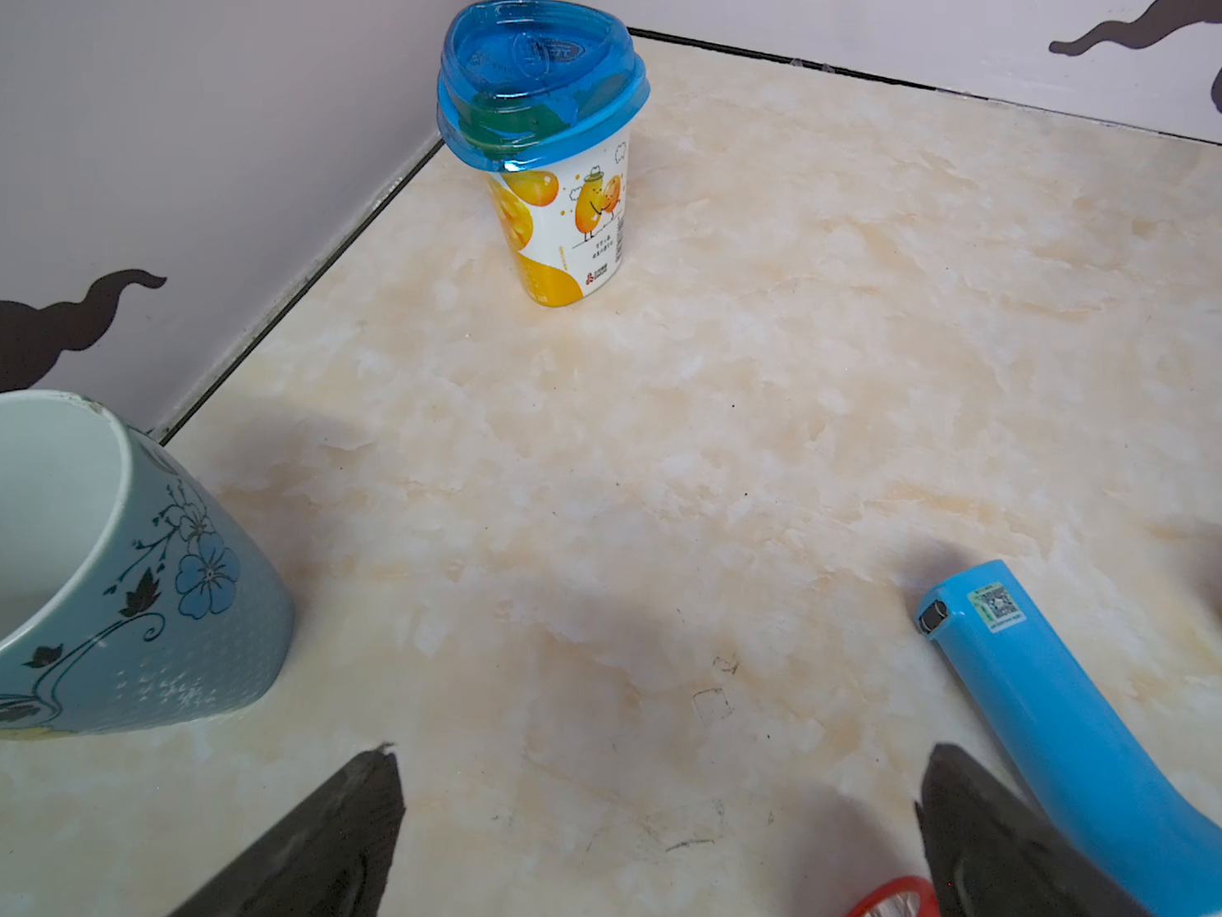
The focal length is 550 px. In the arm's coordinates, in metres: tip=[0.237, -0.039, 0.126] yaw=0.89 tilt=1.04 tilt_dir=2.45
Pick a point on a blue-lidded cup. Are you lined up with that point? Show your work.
Blue-lidded cup: pixel (543, 87)
Going straight down, the gripper lands at: (647, 820)
Gap right in the picture ≈ -0.044 m
Gap up in the picture ≈ 0.241 m
Picture right, in the arm's axes = (cos(yaw), sin(yaw)) = (cos(0.89), sin(0.89)) = (0.629, 0.777)
Picture up, in the arm's axes = (-sin(yaw), cos(yaw)) = (-0.777, 0.629)
Move = gap right * picture right + gap up * picture up = -0.044 * (0.629, 0.777) + 0.241 * (-0.777, 0.629) = (-0.215, 0.117) m
New position = tip + move = (0.237, -0.039) + (-0.215, 0.117) = (0.022, 0.078) m
Distance to move = sqrt((-0.215)^2 + 0.117^2) = 0.245 m
Lined up (within 0.02 m)? 0.245 >= 0.02, so no
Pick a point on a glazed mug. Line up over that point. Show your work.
Glazed mug: pixel (73, 599)
Going straight down, the gripper lands at: (647, 820)
Gap right in the picture ≈ -0.135 m
Gap up in the picture ≈ 0.038 m
Picture right, in the arm's axes = (cos(yaw), sin(yaw)) = (cos(0.89), sin(0.89)) = (0.629, 0.777)
Picture up, in the arm's axes = (-sin(yaw), cos(yaw)) = (-0.777, 0.629)
Move = gap right * picture right + gap up * picture up = -0.135 * (0.629, 0.777) + 0.038 * (-0.777, 0.629) = (-0.114, -0.081) m
New position = tip + move = (0.237, -0.039) + (-0.114, -0.081) = (0.123, -0.120) m
Distance to move = sqrt((-0.114)^2 + (-0.081)^2) = 0.140 m
Lined up to begin with (within 0.02 m)? 0.140 >= 0.02, so no
